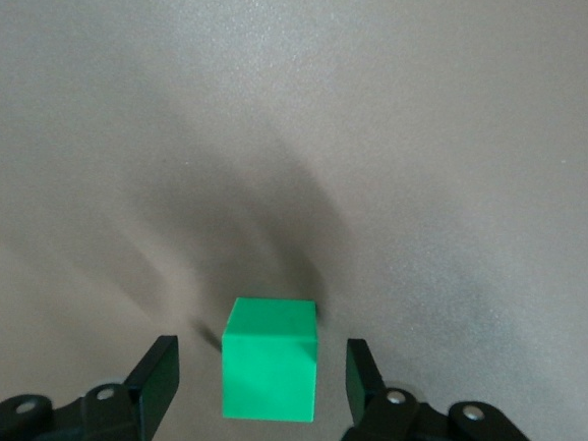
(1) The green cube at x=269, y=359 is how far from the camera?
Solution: 132 mm.
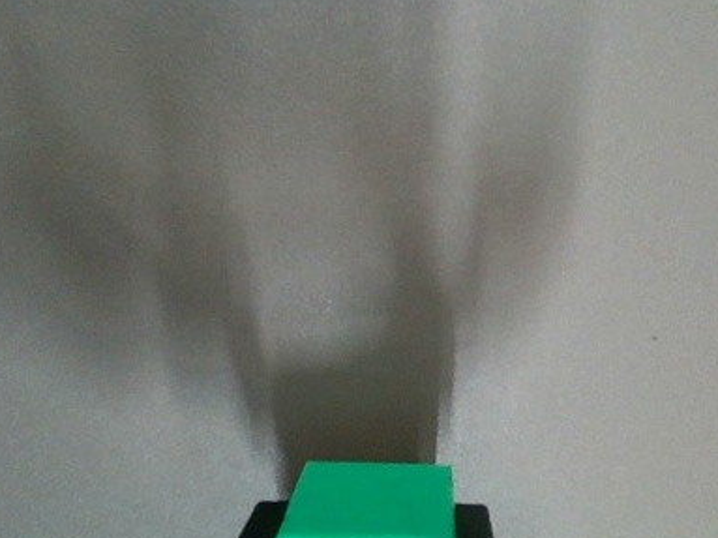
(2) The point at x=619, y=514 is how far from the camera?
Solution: 191 mm.
